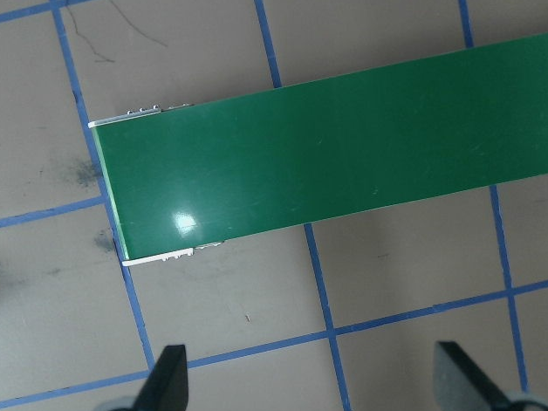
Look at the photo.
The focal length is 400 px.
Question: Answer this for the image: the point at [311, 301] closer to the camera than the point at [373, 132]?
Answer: No

